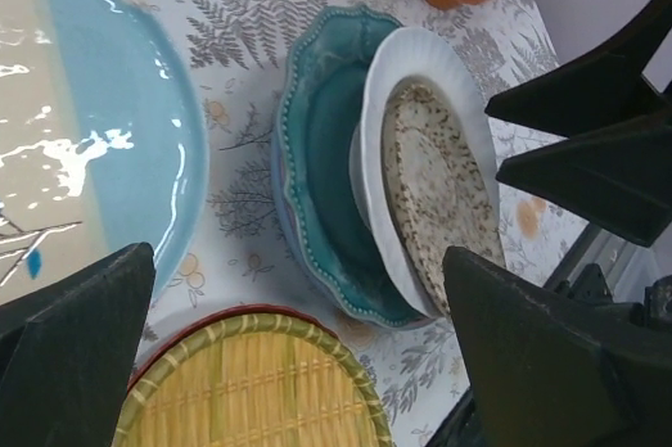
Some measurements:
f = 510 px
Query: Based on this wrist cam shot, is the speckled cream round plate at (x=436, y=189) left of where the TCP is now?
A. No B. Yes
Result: A
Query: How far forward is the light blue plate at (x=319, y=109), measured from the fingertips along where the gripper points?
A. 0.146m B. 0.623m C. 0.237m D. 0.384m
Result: A
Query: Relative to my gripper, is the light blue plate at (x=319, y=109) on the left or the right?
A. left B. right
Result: B
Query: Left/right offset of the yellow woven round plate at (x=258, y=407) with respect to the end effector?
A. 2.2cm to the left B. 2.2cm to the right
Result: A
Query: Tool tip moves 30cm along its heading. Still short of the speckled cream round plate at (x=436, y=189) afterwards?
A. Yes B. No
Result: B
